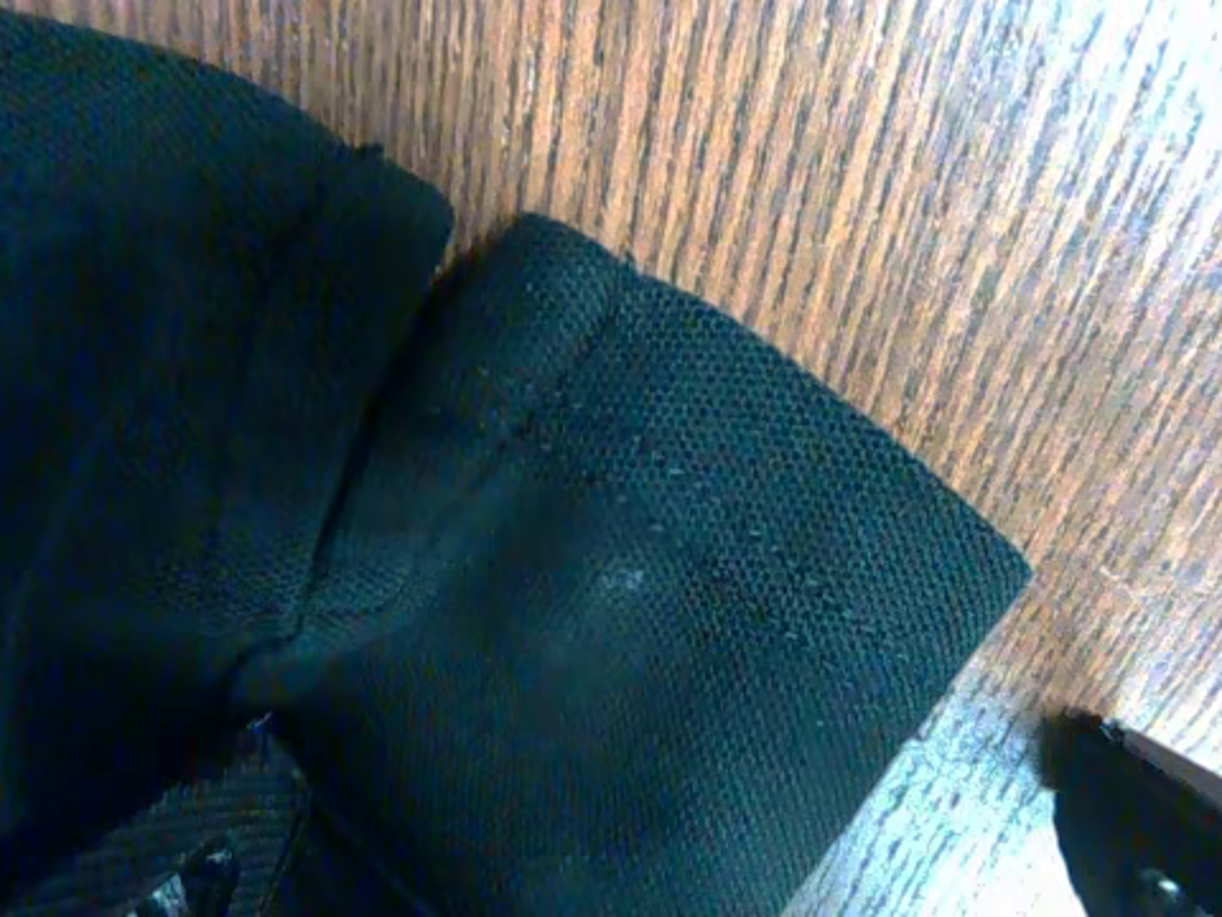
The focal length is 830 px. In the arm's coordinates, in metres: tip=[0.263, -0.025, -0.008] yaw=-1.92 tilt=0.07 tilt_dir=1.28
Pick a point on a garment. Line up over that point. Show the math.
Garment: at (472, 520)
Going straight down, the gripper lands at: (675, 759)
Gap right in the picture ~ -0.021 m
Gap up in the picture ~ 0.031 m
Picture right, in the arm's axes = (cos(yaw), sin(yaw)) = (cos(-1.92), sin(-1.92)) = (-0.342, -0.940)
Picture up, in the arm's axes = (-sin(yaw), cos(yaw)) = (0.940, -0.342)
Move = gap right * picture right + gap up * picture up = -0.021 * (-0.342, -0.940) + 0.031 * (0.940, -0.342) = (0.036, 0.009) m
Target = tip + move = (0.263, -0.025) + (0.036, 0.009) = (0.299, -0.016) m
Distance to move = sqrt(0.036**2 + 0.009**2) = 0.037 m
Already lined up (within 0.02 m)? 0.037 >= 0.02, so no
